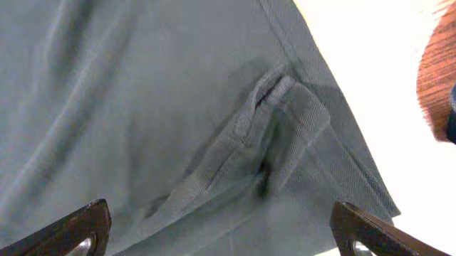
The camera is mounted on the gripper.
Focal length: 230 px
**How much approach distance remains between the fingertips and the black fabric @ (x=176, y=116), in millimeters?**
82

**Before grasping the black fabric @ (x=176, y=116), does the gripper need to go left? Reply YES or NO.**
YES.

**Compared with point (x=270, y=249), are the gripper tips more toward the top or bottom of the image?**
Top.

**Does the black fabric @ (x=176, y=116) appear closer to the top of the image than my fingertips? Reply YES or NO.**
YES.

